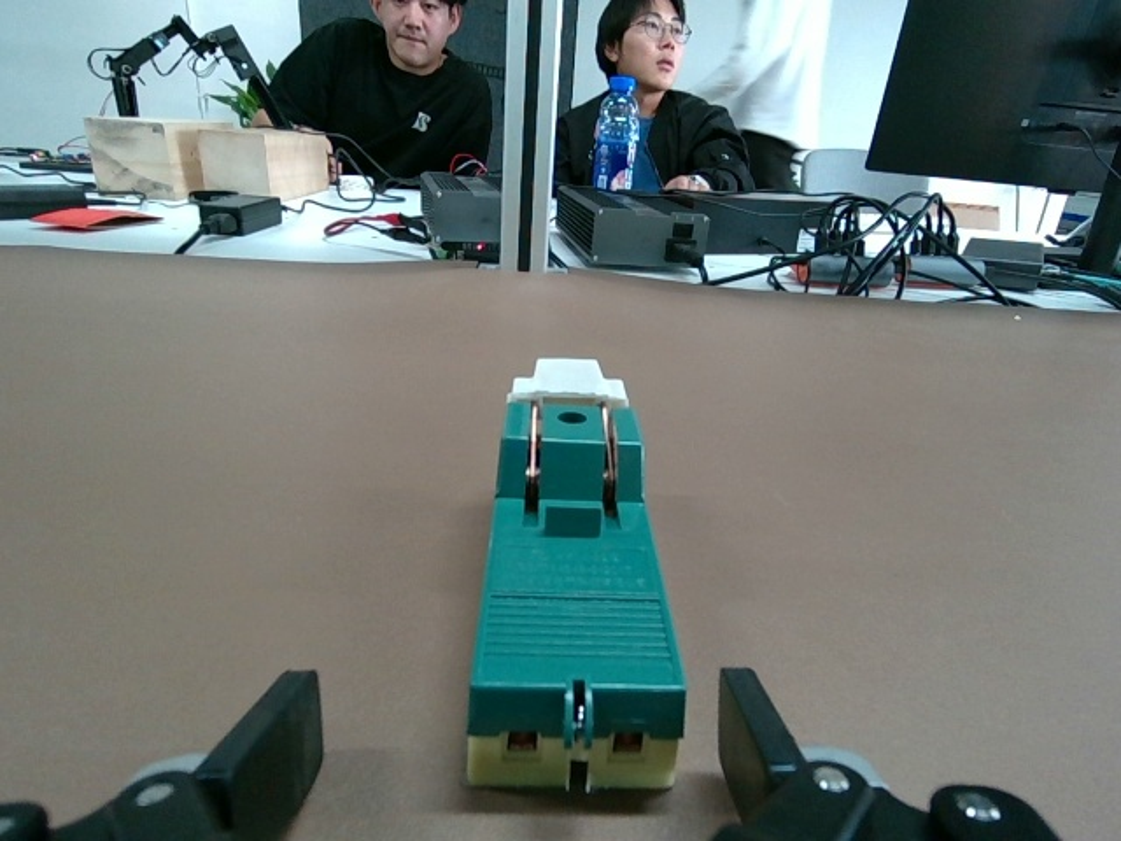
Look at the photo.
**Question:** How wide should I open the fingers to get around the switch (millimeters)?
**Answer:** 41

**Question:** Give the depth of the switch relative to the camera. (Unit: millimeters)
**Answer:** 155

